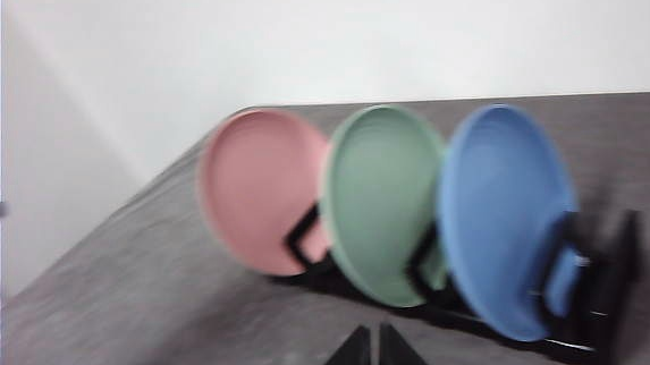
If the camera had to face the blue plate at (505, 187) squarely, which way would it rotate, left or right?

Right

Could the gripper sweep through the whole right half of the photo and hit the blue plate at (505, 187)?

Yes

